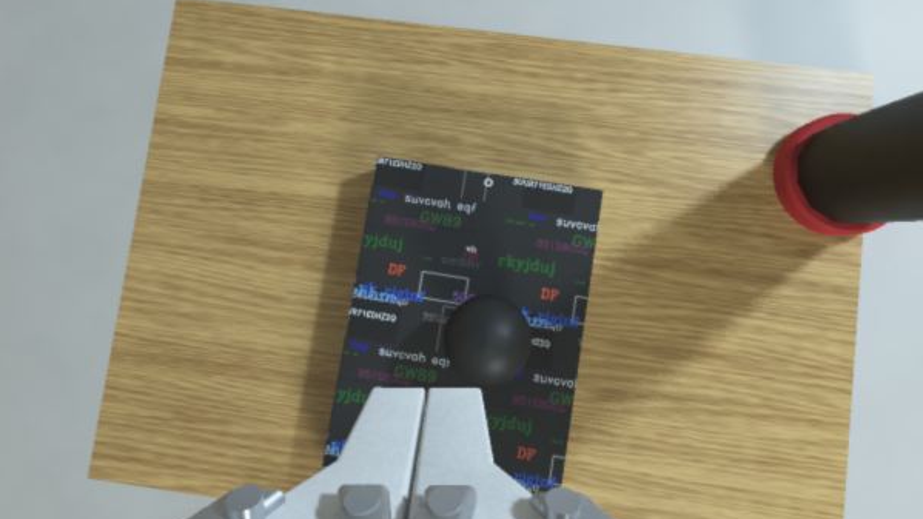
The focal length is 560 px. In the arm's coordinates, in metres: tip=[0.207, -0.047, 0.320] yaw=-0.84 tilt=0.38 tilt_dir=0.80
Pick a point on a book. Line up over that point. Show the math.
Book: pixel (450, 261)
Spot straight below the gripper: (477, 310)
Gap right in the image ~ -0.020 m
Gap up in the image ~ 0.030 m
Image right, in the arm's axes = (cos(yaw), sin(yaw)) = (cos(-0.84), sin(-0.84)) = (0.667, -0.745)
Image up, in the arm's axes = (-sin(yaw), cos(yaw)) = (0.745, 0.667)
Move = gap right * image right + gap up * image up = -0.020 * (0.667, -0.745) + 0.030 * (0.745, 0.667) = (0.009, 0.035) m
Target = tip + move = (0.207, -0.047) + (0.009, 0.035) = (0.216, -0.012) m
Length of the move = sqrt(0.009**2 + 0.035**2) = 0.036 m
Lined up before moving (within 0.02 m)? 0.036 >= 0.02, so no
